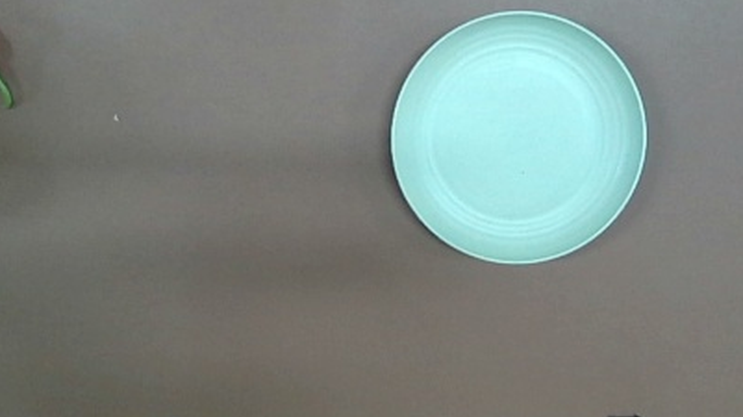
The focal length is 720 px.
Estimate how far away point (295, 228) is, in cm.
67.4
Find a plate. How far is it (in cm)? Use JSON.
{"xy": [519, 112], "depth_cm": 64.7}
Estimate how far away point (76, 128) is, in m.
0.66
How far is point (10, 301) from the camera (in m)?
0.69
